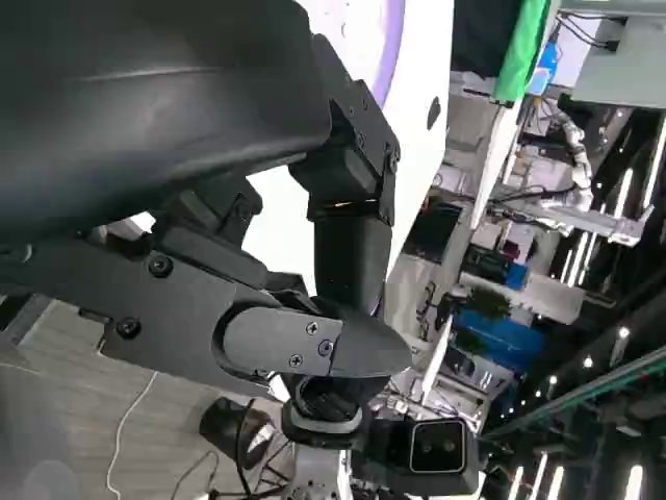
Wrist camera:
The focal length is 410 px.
I need the actual distance from the point at 542,307 to the point at 553,333, not the on-screen one. Report lengths in m. No need to be exact.
Answer: 0.3 meters
Which is at less depth: the point at 493,35 or the point at 542,307?
[a] the point at 493,35
[b] the point at 542,307
Answer: a
i need the depth for the point at 506,303
[a] 4.4 meters
[b] 2.1 meters
[c] 1.0 meters
[d] 9.4 meters
Answer: a
